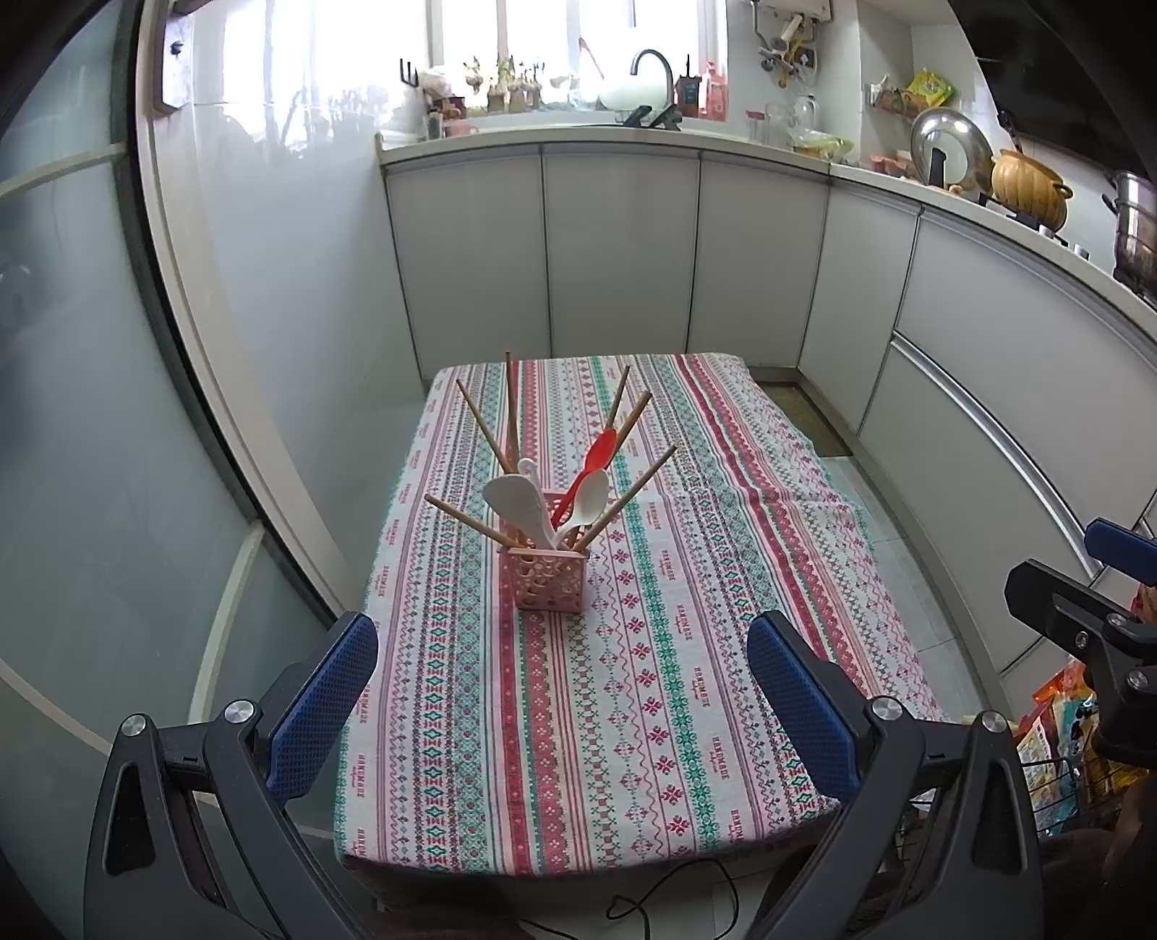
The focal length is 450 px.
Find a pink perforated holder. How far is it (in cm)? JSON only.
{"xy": [545, 578], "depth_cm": 39.7}
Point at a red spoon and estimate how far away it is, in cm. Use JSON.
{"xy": [597, 458], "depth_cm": 37.2}
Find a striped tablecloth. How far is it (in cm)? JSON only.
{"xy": [651, 695], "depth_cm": 36.9}
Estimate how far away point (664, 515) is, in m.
0.527
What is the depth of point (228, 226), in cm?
37.2
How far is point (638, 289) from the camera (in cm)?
113.4
